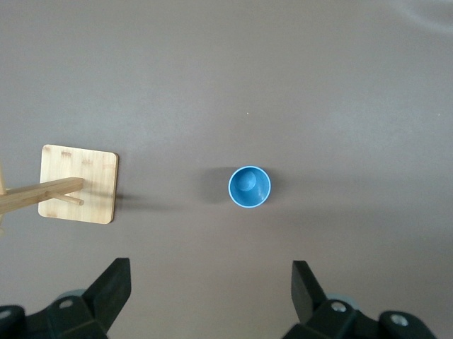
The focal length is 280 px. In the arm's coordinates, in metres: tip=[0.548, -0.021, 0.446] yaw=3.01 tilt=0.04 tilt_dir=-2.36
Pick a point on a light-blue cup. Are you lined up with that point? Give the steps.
Light-blue cup: at (249, 185)
Spot straight below the gripper: (219, 189)
Offset right in the image ≈ 0.066 m
Offset up in the image ≈ 0.009 m
Image right, in the arm's axes = (cos(yaw), sin(yaw)) = (cos(3.01), sin(3.01)) = (-0.991, 0.131)
Image up, in the arm's axes = (-sin(yaw), cos(yaw)) = (-0.131, -0.991)
Move = offset right * image right + offset up * image up = 0.066 * (-0.991, 0.131) + 0.009 * (-0.131, -0.991) = (-0.067, 0.000) m
Goal = tip + move = (0.548, -0.021) + (-0.067, 0.000) = (0.481, -0.021) m
Distance to move = sqrt((-0.067)^2 + 0.000^2) = 0.067 m
Lined up (within 0.02 m)? 0.067 >= 0.02, so no
